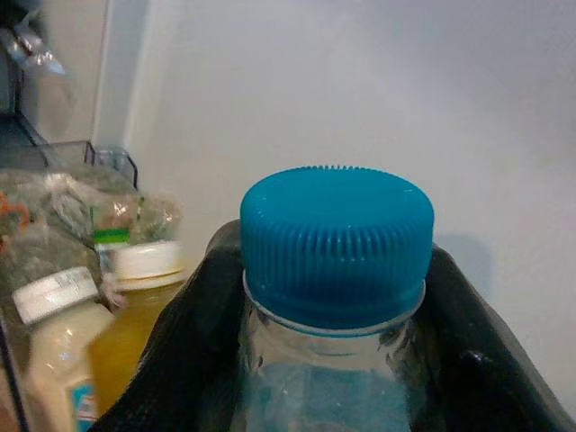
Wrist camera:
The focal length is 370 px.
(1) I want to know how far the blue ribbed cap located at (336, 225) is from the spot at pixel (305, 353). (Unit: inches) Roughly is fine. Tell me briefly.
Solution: Best guess: 1 inch.
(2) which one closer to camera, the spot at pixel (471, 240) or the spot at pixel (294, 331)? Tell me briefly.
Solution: I'd say the spot at pixel (294, 331).
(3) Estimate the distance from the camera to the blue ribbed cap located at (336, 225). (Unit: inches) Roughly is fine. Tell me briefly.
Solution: I'd estimate 2 inches.
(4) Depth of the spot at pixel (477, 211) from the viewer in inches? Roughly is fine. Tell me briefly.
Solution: I'd estimate 6 inches.
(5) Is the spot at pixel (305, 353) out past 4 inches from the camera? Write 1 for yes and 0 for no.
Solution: 0
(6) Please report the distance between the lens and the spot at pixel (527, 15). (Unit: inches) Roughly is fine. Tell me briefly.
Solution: Depth: 5 inches.
